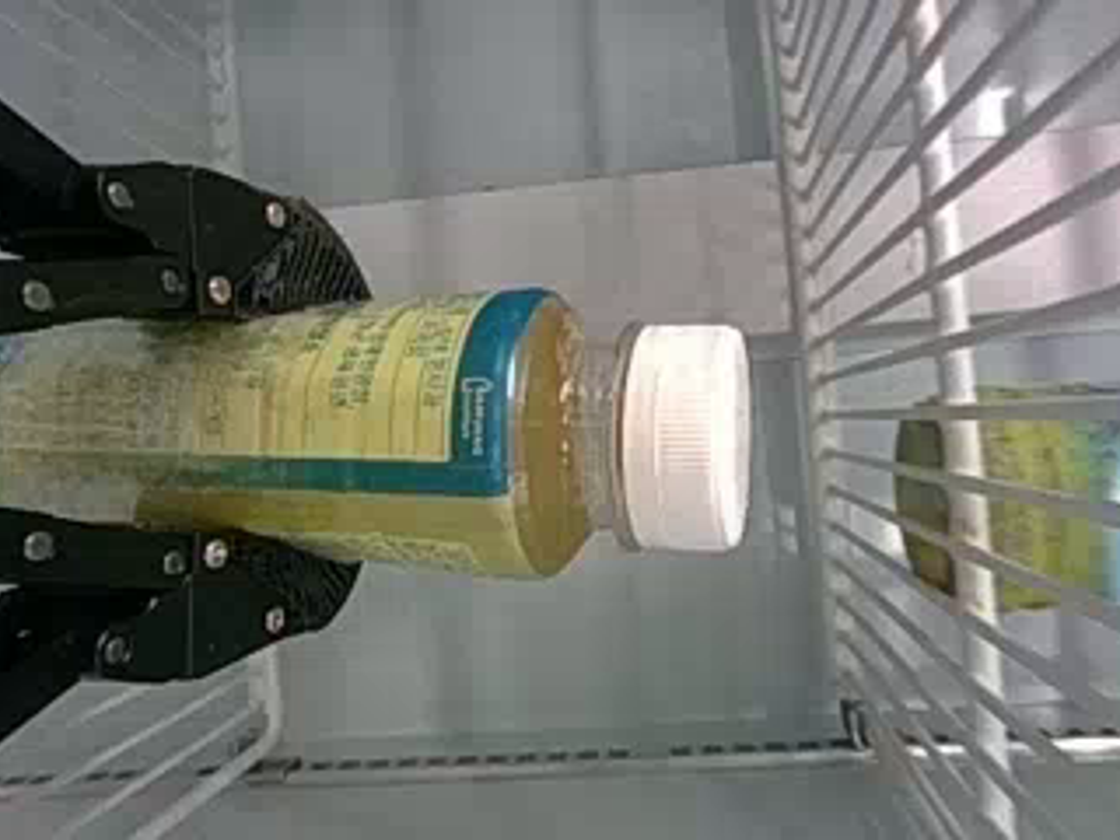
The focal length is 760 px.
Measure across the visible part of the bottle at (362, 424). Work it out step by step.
Real size ≈ 4.6 cm
Endpoints: (362, 309), (362, 558)
Size in pixels = 558 - 309 = 249 px
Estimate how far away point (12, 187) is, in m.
0.11
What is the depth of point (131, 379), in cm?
14.5
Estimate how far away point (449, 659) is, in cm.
39.3
